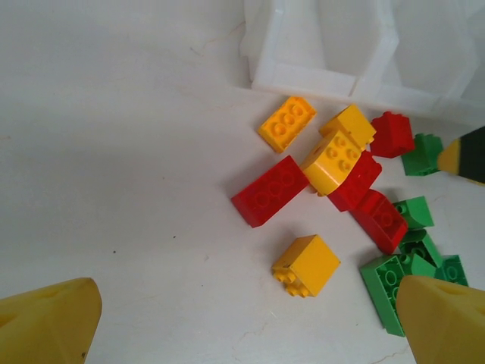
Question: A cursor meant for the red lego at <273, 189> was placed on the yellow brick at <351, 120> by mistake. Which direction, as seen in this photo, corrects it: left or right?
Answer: Left

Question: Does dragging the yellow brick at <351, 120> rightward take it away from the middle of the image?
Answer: Yes

